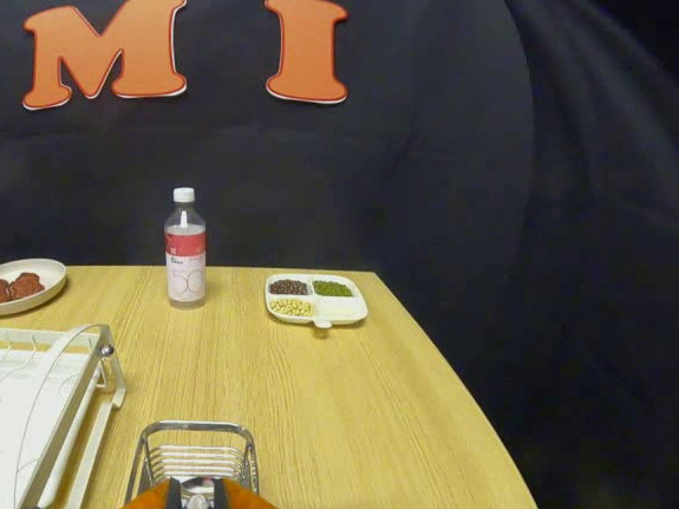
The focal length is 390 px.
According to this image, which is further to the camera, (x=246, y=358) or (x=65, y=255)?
(x=65, y=255)

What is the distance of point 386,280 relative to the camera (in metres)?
0.805

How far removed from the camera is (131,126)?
60.0cm

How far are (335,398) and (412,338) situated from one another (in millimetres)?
180

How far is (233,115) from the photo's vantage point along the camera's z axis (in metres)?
0.637

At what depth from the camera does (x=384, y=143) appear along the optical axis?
714mm

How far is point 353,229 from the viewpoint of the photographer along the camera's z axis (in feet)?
2.481

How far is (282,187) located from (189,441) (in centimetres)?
53.6

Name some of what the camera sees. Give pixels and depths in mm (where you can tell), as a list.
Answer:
- wooden table (372, 418): 350 mm
- wire basket (194, 457)

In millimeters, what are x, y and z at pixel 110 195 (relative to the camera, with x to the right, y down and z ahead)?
(-411, -145, 628)

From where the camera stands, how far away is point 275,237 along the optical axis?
73.0 centimetres

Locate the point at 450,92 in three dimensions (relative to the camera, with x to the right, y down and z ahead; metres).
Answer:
(0.258, -0.378, 0.707)

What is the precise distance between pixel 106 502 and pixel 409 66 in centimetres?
86.3

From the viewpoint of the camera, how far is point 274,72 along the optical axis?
0.627m

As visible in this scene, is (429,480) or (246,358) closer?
(429,480)

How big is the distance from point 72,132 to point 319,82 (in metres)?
0.466

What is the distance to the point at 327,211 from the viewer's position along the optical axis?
73.4cm

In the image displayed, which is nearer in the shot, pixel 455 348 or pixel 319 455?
pixel 319 455
